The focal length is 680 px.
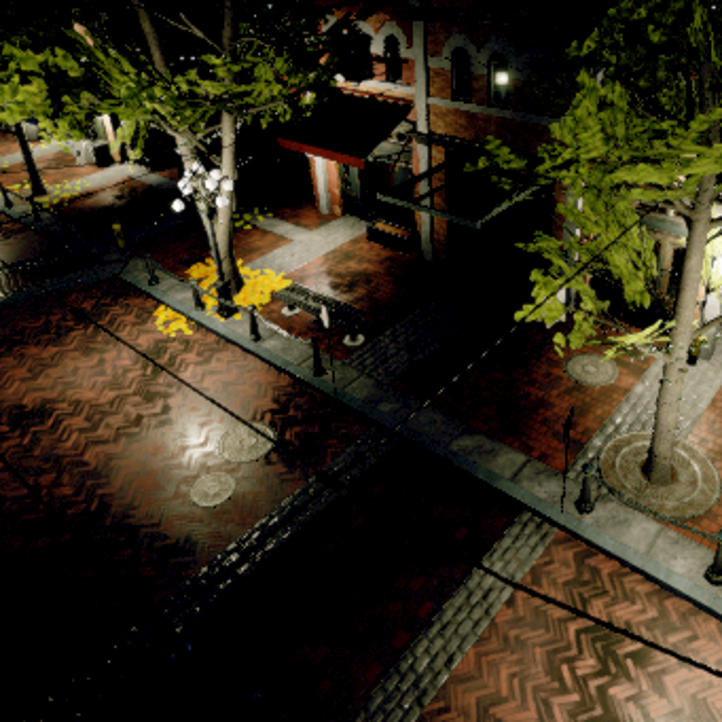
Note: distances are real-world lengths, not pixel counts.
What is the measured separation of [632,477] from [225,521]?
6.46m

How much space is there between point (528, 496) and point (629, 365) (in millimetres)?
4063

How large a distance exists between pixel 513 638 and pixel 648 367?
6266mm

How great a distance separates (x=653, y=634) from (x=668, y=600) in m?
0.57

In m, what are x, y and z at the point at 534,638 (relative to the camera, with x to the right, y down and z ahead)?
(2.27, 3.47, 9.23)

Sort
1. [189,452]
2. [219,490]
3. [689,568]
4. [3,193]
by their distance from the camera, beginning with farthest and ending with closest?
1. [3,193]
2. [189,452]
3. [219,490]
4. [689,568]

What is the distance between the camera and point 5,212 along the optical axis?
21.9 meters

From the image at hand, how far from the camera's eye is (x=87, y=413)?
13.7 metres

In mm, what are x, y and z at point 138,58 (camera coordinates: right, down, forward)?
(-3817, -5262, 11310)

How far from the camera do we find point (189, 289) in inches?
669

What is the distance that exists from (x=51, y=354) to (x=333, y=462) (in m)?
7.38

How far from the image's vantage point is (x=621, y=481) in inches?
428

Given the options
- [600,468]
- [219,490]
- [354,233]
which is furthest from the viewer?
[354,233]

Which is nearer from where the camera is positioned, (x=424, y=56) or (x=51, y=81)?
(x=51, y=81)

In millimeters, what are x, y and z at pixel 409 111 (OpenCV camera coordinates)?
(1188, -6102, 15618)

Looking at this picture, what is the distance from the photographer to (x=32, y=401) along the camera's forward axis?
14.2 metres

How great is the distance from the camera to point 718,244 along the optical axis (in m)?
10.3

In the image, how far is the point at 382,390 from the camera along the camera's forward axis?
43.4ft

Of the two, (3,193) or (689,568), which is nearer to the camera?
(689,568)

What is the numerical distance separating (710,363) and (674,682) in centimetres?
651

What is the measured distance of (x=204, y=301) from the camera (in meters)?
16.4

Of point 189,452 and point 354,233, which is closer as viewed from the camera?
point 189,452

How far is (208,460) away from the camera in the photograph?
1241cm
